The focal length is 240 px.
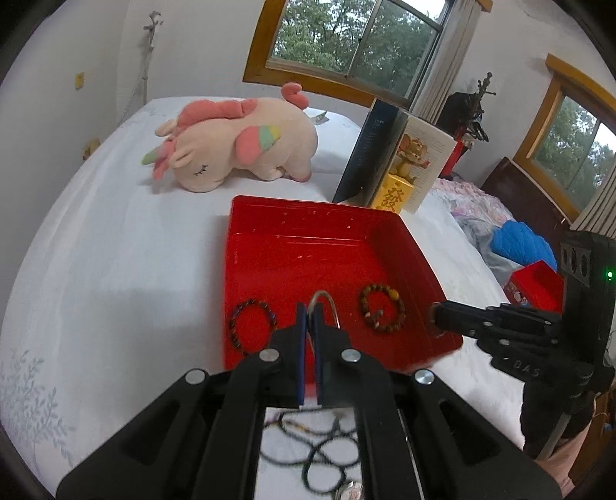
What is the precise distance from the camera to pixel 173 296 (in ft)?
0.78

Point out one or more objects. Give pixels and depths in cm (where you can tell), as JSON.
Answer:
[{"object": "thin silver metal ring", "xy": [327, 304]}, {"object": "red plastic tray", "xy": [393, 234], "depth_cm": 35.2}]

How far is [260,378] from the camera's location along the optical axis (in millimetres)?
68

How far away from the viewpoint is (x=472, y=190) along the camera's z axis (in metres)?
1.92

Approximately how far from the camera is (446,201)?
152.1cm

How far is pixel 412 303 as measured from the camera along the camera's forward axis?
0.996 feet

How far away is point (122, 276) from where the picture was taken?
229mm

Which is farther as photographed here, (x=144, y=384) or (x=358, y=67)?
(x=358, y=67)

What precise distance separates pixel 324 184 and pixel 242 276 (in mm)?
294

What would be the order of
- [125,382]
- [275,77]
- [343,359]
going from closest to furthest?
1. [343,359]
2. [125,382]
3. [275,77]

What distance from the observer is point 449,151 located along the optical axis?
39.9 cm

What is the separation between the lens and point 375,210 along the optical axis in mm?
342

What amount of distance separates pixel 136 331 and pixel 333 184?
1.494ft

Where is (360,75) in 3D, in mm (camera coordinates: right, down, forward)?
(433, -1506, 1555)

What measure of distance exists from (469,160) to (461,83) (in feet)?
3.10

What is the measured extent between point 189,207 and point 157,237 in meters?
0.08

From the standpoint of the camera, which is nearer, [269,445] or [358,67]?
[269,445]

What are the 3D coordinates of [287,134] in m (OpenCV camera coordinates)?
(-0.036, -0.201, 0.362)
